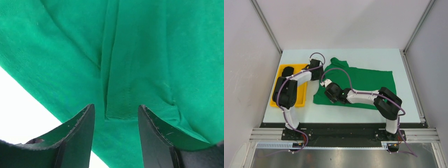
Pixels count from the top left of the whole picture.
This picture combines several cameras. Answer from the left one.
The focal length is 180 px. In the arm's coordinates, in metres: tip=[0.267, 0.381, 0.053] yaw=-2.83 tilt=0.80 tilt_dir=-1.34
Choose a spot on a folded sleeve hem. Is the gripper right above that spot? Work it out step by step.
Folded sleeve hem: at (117, 100)
Where the gripper would land: (113, 102)
Gap right in the image ≈ 0.005 m
Gap up in the image ≈ 0.002 m
Image right, in the arm's axes = (cos(yaw), sin(yaw)) = (cos(-2.83), sin(-2.83)) = (-0.952, -0.307)
Image up, in the arm's axes = (-sin(yaw), cos(yaw)) = (0.307, -0.952)
Move = gap right × image right + gap up × image up = 0.005 × (-0.952, -0.307) + 0.002 × (0.307, -0.952) = (-0.004, -0.003) m
New position = tip + move = (0.267, 0.381) + (-0.004, -0.003) = (0.263, 0.378) m
Distance to move = √((-0.004)² + (-0.003)²) = 0.005 m
Lined up (within 0.02 m)? 0.005 < 0.02, so yes
